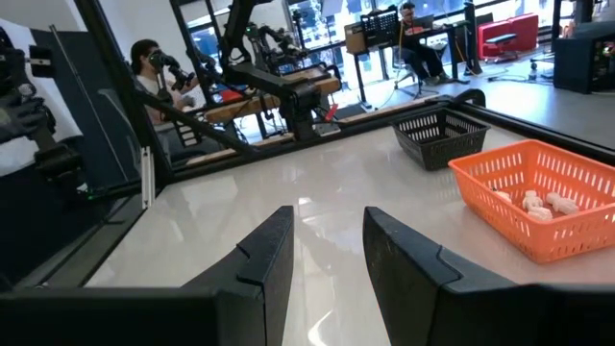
Is the target, the black basket @ (457, 140), left or right of where the fingers are?
For the black basket @ (457, 140), it's right.

distance from camera to the orange basket @ (526, 166)?
It's roughly 38.9 cm from the lens.

how far left or right do the fingers have to go to be in line with the orange basket @ (526, 166)
26.3 cm right to line up with the orange basket @ (526, 166).

In the direction the gripper is pointing, how far off is the black basket @ (457, 140)?
About 36.9 cm along the axis.

